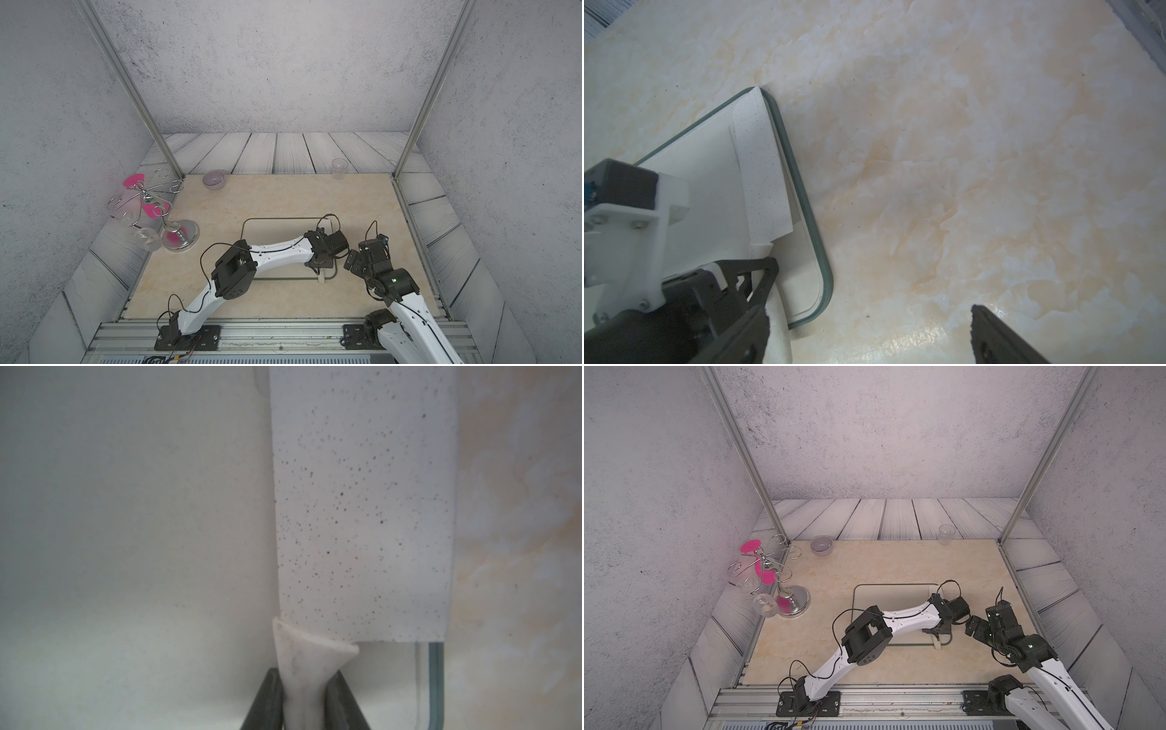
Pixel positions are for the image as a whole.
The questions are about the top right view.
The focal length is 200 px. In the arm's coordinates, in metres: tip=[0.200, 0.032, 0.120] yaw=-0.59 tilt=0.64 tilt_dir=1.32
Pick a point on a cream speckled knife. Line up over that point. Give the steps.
Cream speckled knife: at (761, 164)
Going straight down, the gripper lands at: (900, 259)
Gap right in the picture ≈ -0.167 m
Gap up in the picture ≈ 0.096 m
Picture right, in the arm's axes = (cos(yaw), sin(yaw)) = (cos(-0.59), sin(-0.59)) = (0.831, -0.556)
Picture up, in the arm's axes = (-sin(yaw), cos(yaw)) = (0.556, 0.831)
Move = gap right * picture right + gap up * picture up = -0.167 * (0.831, -0.556) + 0.096 * (0.556, 0.831) = (-0.085, 0.173) m
Goal = tip + move = (0.200, 0.032) + (-0.085, 0.173) = (0.115, 0.205) m
Distance to move = sqrt((-0.085)^2 + 0.173^2) = 0.193 m
Already lined up (within 0.02 m)? 0.193 >= 0.02, so no
